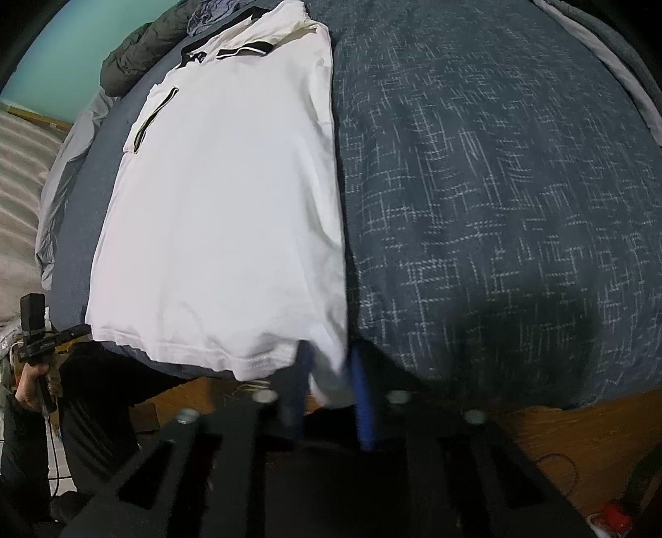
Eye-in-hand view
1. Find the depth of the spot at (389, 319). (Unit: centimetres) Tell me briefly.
The spot at (389, 319) has a depth from the camera of 12 centimetres.
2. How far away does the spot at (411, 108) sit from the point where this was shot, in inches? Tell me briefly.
Relative to the camera, the spot at (411, 108) sits at a depth of 5 inches.
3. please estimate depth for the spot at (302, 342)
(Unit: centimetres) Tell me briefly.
The range from the camera to the spot at (302, 342) is 12 centimetres.
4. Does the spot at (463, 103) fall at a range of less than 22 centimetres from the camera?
Yes
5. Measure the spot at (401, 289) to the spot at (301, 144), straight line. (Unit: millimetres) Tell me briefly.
A string stretched from the spot at (401, 289) to the spot at (301, 144) would measure 119 millimetres.
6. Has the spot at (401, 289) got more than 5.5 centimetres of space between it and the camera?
Yes
